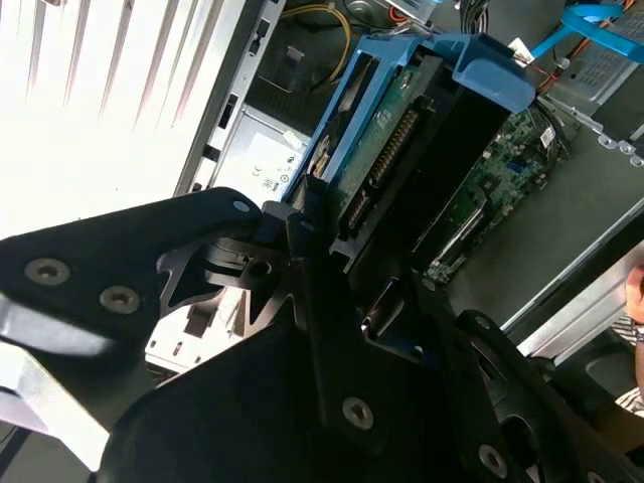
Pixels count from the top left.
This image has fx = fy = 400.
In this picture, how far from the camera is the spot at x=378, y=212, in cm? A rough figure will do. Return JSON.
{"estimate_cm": 12}
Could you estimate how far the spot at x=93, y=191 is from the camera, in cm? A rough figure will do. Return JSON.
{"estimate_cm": 52}
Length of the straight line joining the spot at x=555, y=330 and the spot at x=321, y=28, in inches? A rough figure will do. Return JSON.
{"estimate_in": 22}
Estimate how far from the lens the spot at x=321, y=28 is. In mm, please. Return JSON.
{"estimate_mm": 399}
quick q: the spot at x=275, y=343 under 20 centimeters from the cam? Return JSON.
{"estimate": true}
